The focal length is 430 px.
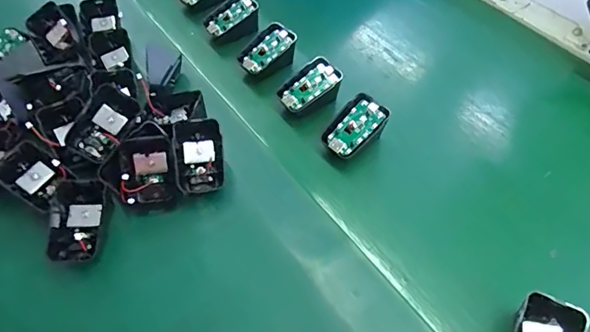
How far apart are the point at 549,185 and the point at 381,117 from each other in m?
0.30

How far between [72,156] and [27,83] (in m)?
0.11

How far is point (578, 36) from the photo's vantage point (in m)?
0.56

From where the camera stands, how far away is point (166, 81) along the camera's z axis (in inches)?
18.15

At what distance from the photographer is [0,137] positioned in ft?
1.38

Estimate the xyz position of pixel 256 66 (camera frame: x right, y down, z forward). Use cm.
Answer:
(-4.4, -11.5, 50.1)

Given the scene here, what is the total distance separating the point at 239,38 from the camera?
21.93 inches

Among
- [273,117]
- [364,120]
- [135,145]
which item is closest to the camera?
[135,145]

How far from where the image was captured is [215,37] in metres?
0.55

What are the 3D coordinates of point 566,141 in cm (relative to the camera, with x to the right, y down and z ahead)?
(35.5, -3.2, 55.9)

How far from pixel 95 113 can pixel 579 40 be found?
1.925 feet

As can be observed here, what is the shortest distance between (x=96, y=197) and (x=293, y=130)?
0.677 ft

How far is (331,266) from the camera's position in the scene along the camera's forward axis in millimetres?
367

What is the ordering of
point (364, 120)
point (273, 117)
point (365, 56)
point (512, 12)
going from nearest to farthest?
point (364, 120) < point (273, 117) < point (365, 56) < point (512, 12)

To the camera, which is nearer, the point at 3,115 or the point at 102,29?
the point at 3,115

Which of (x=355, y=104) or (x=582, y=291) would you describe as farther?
(x=582, y=291)

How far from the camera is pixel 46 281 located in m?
0.40

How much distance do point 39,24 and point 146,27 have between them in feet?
0.38

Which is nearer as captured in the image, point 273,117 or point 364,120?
point 364,120

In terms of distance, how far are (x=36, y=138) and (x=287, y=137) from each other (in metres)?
0.24

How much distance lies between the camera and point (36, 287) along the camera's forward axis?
15.60 inches

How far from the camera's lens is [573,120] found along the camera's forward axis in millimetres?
553

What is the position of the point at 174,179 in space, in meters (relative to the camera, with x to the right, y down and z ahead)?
(-0.109, 0.012, 0.395)
